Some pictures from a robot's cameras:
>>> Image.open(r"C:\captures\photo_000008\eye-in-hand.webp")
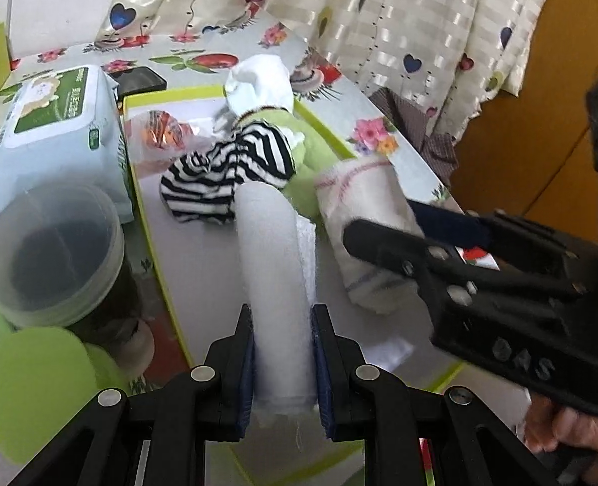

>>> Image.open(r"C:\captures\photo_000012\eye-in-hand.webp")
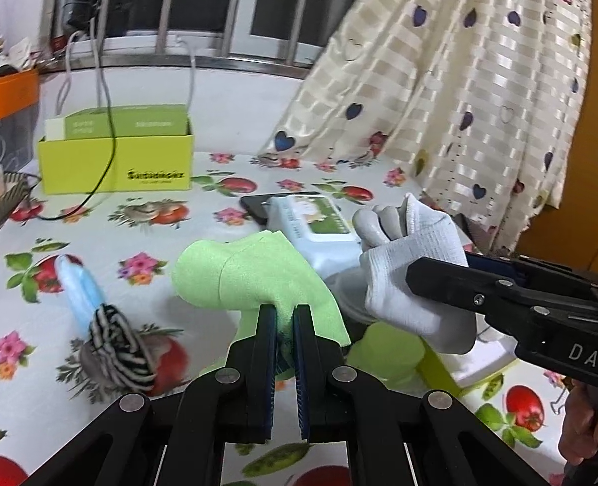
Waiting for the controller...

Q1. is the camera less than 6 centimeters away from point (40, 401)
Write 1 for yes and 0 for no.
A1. 0

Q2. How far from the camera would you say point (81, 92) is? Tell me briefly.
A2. Close to 47.8 centimeters.

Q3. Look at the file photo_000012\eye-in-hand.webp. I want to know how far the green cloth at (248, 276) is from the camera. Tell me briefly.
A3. Estimated at 13.0 centimeters.

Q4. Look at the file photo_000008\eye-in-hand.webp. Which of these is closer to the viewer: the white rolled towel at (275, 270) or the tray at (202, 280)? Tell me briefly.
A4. Going with the white rolled towel.

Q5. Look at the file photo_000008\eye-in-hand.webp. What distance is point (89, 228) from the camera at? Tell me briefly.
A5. It's about 10.4 centimeters away.

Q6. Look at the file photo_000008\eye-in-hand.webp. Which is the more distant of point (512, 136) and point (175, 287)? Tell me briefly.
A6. Point (512, 136) is the farther one.

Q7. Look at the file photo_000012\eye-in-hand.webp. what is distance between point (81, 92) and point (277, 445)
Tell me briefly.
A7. About 70.8 centimeters, straight-line.

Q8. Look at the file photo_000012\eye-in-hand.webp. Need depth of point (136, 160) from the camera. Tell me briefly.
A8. The depth is 42.8 centimeters.

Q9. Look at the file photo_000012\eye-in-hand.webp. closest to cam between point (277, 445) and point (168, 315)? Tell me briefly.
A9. Point (277, 445) is the nearer one.

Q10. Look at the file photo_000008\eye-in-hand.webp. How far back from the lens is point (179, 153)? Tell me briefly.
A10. Its depth is about 19.1 centimeters.

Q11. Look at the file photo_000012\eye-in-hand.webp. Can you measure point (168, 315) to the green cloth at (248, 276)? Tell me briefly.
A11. 18.7 centimeters or so.

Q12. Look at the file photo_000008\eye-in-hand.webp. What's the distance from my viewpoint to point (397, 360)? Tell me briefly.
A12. It's 16.4 centimeters away.

